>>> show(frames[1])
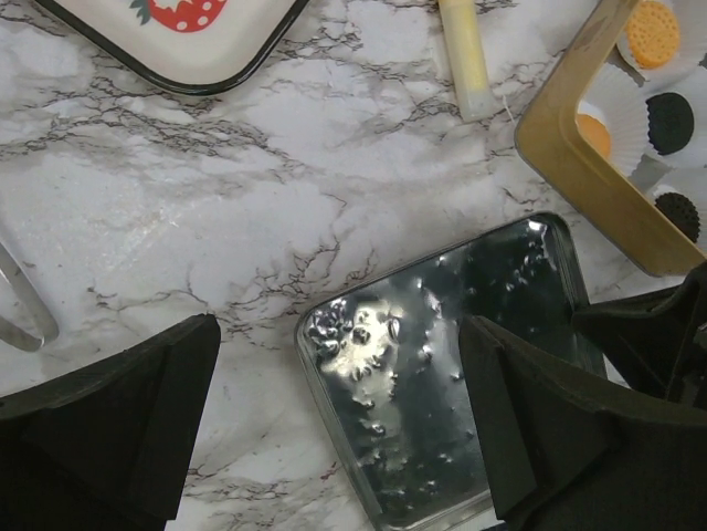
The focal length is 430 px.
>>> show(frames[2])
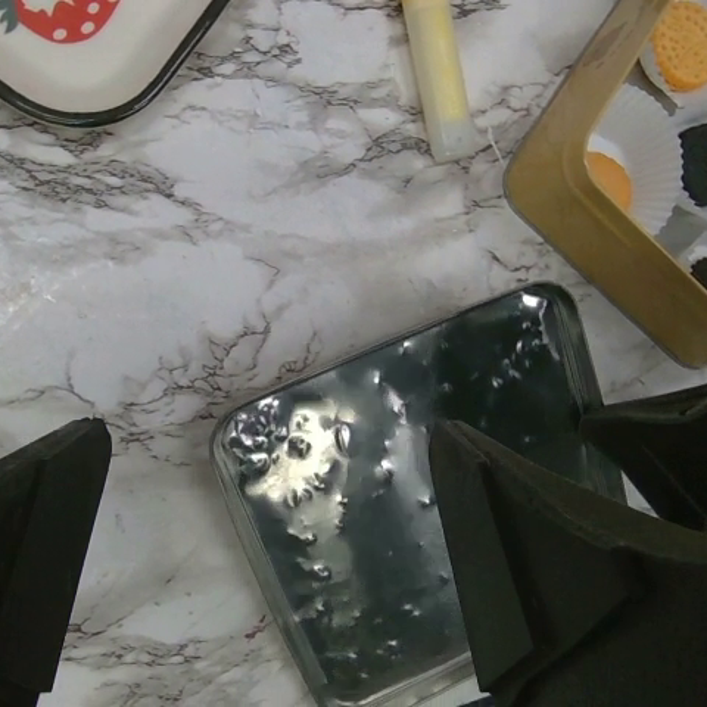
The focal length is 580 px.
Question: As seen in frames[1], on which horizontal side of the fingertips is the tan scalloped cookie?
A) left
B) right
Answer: B

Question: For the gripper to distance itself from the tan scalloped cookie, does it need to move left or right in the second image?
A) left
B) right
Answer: A

